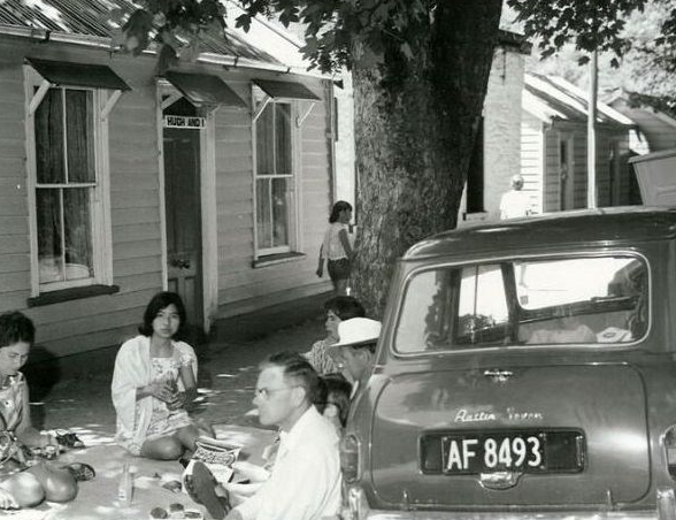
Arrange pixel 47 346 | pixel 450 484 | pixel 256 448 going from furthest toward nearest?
pixel 47 346 → pixel 256 448 → pixel 450 484

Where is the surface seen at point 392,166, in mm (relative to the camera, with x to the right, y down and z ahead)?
(429, -737, 9596)

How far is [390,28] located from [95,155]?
4331 mm

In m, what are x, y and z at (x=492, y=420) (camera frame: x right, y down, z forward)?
(0.71, 0.74, 5.59)

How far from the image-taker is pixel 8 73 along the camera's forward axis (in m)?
11.2

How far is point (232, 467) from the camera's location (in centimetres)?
808

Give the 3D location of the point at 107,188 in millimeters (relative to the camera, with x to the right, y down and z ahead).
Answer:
(-2363, -737, 12475)

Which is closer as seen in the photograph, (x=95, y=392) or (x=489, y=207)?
(x=95, y=392)

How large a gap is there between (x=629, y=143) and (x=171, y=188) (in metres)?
27.3

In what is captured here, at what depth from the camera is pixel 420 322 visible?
6.33 metres

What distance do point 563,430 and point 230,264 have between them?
979 centimetres

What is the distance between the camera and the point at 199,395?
458 inches

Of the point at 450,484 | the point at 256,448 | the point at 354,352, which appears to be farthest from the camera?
the point at 256,448

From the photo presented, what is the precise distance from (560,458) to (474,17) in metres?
5.32

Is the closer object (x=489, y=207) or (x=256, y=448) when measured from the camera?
(x=256, y=448)

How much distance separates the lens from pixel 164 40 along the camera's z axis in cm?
892

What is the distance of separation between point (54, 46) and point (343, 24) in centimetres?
421

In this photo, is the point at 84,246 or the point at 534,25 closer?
the point at 84,246

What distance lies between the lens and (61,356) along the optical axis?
466 inches

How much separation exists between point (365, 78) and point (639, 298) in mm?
4216

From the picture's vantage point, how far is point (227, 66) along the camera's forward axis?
1418cm

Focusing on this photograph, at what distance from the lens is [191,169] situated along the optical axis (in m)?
14.2

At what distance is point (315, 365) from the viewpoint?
351 inches
